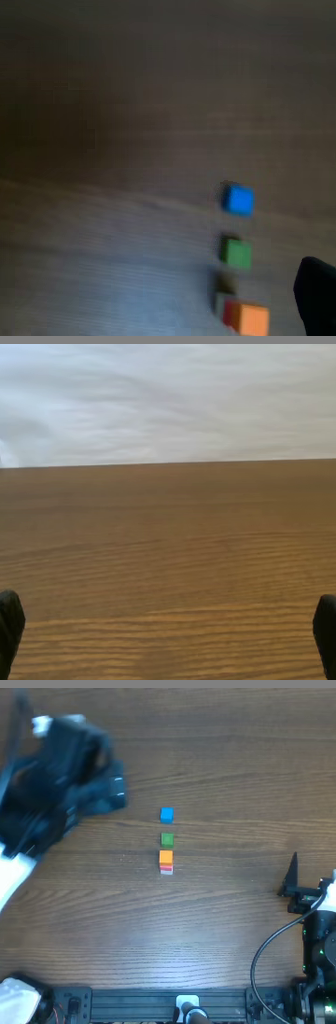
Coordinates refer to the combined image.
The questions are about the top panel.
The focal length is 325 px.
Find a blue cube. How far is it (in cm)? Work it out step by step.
Pixel: (238, 200)
Edge pixels: (224, 195), (253, 205)
Apparent size = sqrt((253 - 224)^2 + (205 - 195)^2) = 31 px
True size: about 3.5 cm
Distance = focal length * true size / apparent size = 325 * 3.5 / 31 = 36.7 cm
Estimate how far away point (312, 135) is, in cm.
43.8
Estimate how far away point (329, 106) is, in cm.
45.0
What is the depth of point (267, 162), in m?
0.423
